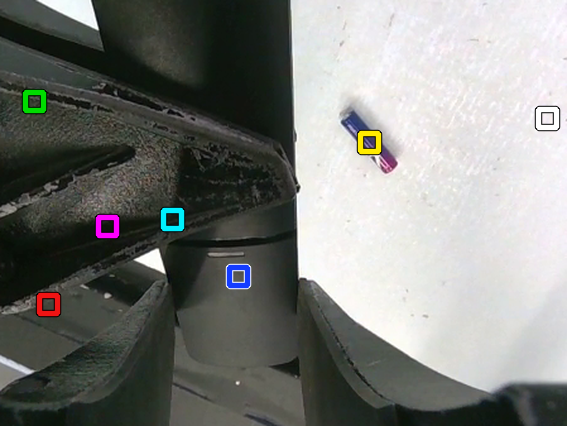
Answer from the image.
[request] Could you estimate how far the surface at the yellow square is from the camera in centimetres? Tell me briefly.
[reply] Roughly 30 cm.
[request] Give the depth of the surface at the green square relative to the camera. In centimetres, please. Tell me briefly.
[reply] Roughly 10 cm from the viewpoint.
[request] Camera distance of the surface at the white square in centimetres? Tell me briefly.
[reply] 29 cm, roughly.
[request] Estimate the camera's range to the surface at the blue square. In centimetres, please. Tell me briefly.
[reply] I'd say 13 cm.
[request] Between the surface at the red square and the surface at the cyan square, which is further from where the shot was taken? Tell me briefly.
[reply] My answer is the surface at the red square.
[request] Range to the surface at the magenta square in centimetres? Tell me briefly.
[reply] Around 12 cm.
